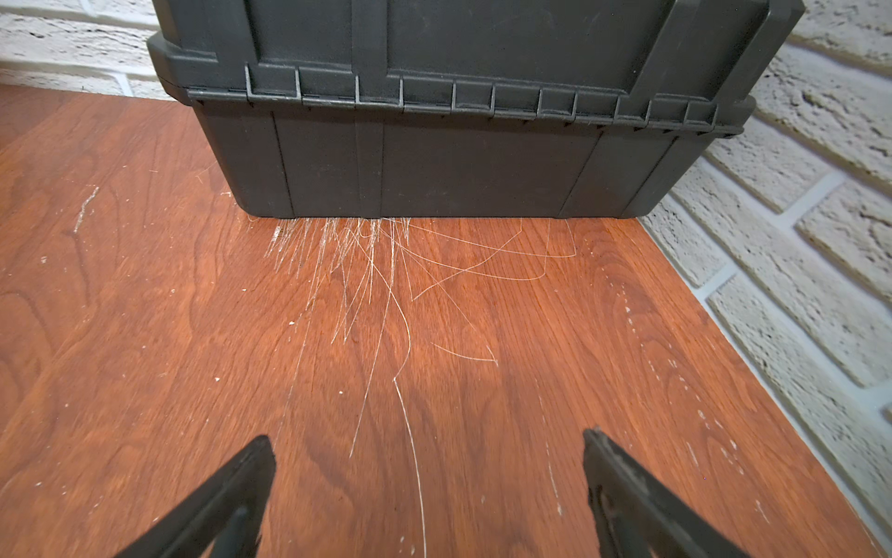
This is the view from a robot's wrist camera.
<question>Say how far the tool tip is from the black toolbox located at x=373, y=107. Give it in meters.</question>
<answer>The fingertips are 0.172 m from the black toolbox.</answer>
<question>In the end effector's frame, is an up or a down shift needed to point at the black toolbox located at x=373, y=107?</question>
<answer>Move up.</answer>
